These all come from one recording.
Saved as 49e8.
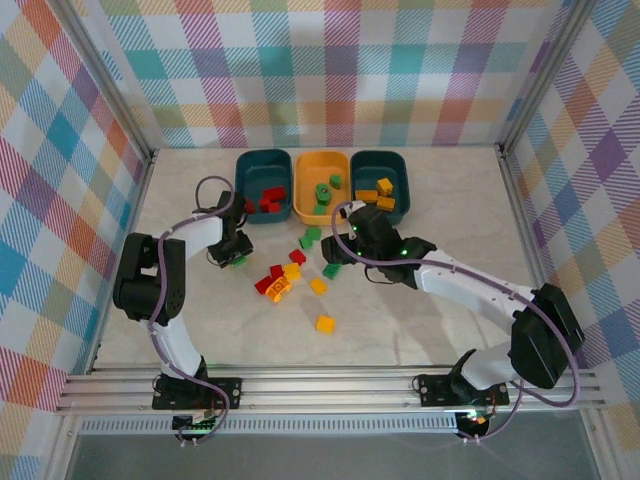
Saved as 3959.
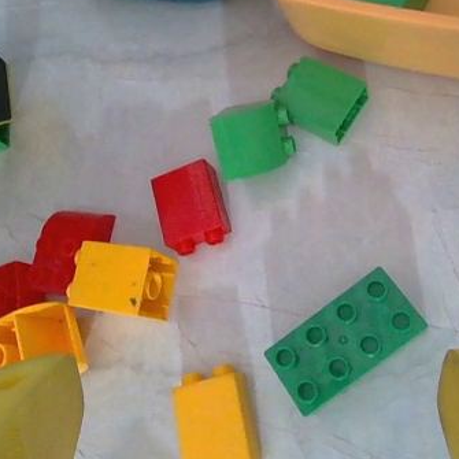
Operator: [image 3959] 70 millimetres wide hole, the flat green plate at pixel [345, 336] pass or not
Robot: Yes
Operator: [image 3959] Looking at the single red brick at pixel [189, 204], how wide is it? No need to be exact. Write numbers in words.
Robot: Thirty-four millimetres
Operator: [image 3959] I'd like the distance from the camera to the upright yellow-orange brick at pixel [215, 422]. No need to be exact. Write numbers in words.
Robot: Two hundred thirty-two millimetres
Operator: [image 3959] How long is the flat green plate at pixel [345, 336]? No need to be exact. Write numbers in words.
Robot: Sixty-three millimetres
